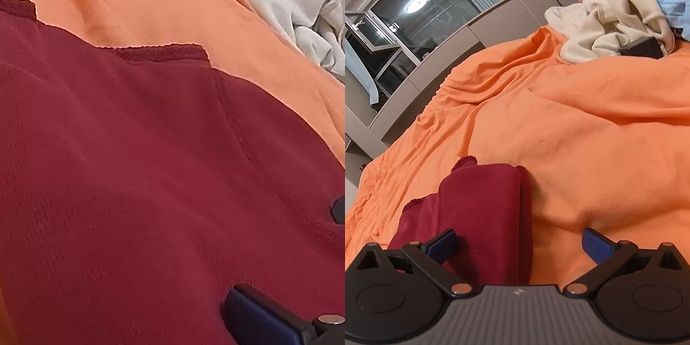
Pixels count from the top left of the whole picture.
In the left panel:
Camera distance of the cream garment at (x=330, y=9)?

It's 617 mm away.

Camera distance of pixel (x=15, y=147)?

It's 158 mm away.

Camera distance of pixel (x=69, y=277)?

It's 132 mm away.

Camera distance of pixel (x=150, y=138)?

It's 229 mm away.

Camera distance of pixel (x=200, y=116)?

It's 256 mm away.

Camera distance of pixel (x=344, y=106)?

It's 446 mm away.

